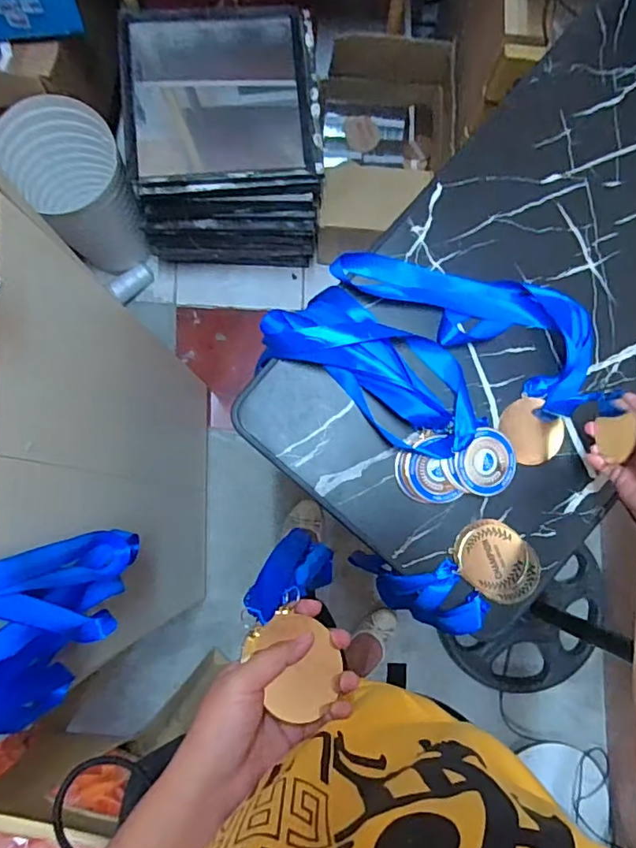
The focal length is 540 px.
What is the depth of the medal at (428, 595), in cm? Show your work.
Endpoints: (382, 602), (540, 562)
Physical size ~ 17.9 cm
Size in pixels = sqrt((540 - 382)**2 + (602 - 562)**2) = 163 px
Depth = focal length * physical size / size in pixels = 540 * 17.9 / 163 = 59.3 cm
